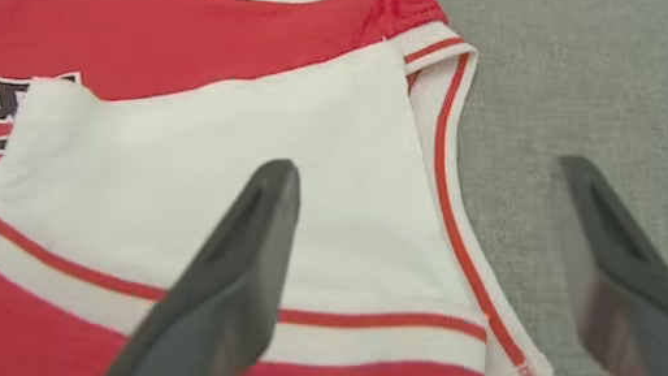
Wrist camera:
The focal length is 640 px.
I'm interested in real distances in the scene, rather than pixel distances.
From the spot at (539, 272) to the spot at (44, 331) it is 0.139m.
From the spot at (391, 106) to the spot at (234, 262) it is 0.146m.
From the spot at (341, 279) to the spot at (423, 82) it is 0.089m.
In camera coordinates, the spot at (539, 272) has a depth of 0.187m.
